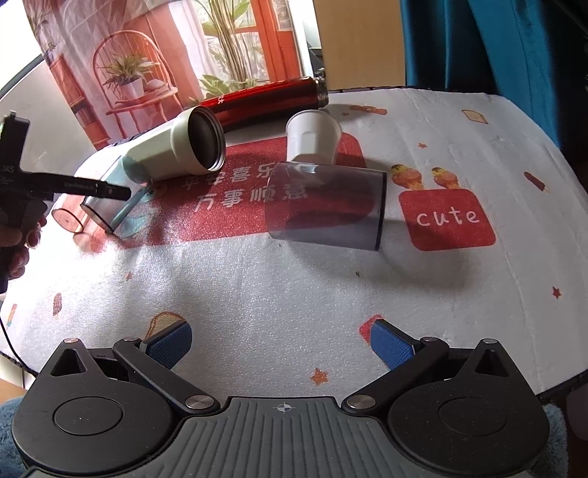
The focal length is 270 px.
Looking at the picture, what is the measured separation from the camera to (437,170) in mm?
270

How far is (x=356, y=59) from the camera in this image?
1.876 ft

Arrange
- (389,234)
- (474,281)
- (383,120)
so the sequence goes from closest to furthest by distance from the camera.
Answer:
(474,281) → (389,234) → (383,120)

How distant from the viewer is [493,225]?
21.5 cm

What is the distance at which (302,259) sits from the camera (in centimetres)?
23.8

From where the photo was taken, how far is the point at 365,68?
57.2cm

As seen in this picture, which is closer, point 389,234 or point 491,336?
point 491,336

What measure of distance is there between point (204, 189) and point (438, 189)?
273 mm

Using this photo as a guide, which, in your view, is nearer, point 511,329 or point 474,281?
point 511,329

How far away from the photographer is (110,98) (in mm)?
899

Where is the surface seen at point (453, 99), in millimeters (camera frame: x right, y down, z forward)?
(306, -283, 367)

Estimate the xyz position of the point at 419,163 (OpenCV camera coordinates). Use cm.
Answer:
(15.7, -10.8, 28.1)

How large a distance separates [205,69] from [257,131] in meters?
0.64

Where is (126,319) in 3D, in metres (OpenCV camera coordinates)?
(-0.157, 0.063, 0.236)

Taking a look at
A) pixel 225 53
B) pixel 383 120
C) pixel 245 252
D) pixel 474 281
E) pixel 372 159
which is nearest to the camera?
pixel 474 281

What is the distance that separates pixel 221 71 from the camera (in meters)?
0.76

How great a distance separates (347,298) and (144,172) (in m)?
0.30

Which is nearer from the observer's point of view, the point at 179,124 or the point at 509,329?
the point at 509,329

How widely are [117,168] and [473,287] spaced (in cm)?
44.1

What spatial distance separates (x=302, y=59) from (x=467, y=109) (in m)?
0.56

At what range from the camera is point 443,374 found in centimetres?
7.7

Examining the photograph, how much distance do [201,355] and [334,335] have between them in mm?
107

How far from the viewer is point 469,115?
33.2cm
